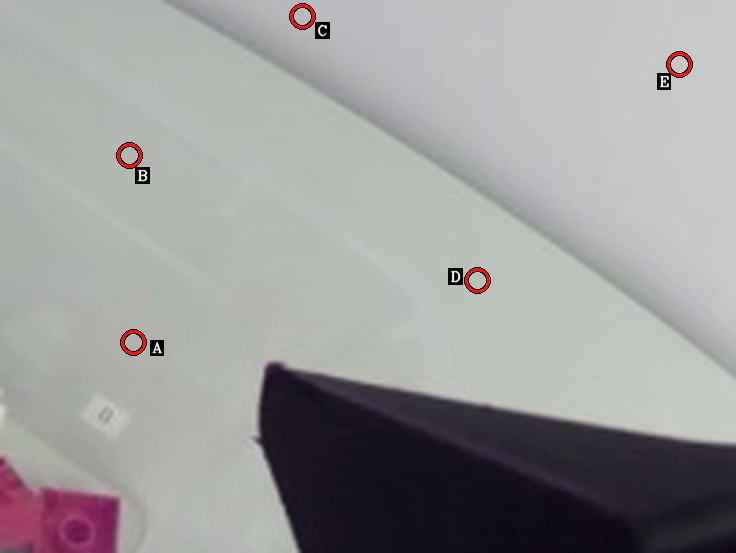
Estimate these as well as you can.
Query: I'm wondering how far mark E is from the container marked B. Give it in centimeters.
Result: Around 35.5cm
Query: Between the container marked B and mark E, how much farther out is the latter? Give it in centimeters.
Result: Around 23.3cm
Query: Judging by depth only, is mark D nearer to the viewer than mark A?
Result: No
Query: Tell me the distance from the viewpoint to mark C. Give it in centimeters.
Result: Around 50.9cm
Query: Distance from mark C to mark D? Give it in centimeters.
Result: Around 19.5cm
